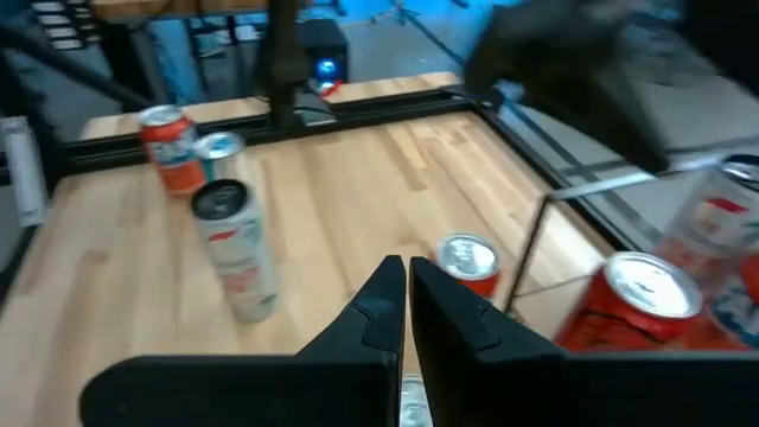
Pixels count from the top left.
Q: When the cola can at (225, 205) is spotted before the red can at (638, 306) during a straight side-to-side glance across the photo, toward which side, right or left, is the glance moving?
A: right
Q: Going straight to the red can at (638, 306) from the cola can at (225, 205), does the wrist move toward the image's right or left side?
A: right
